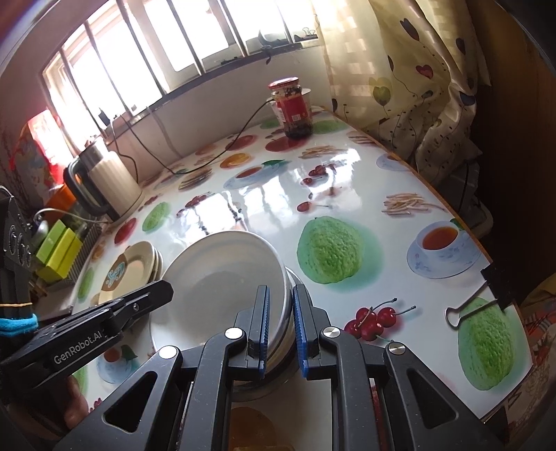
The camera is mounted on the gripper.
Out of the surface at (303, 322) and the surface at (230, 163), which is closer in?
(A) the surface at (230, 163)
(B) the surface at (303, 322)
B
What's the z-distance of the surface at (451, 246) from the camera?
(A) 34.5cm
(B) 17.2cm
B
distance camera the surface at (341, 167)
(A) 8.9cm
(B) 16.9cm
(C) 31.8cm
C
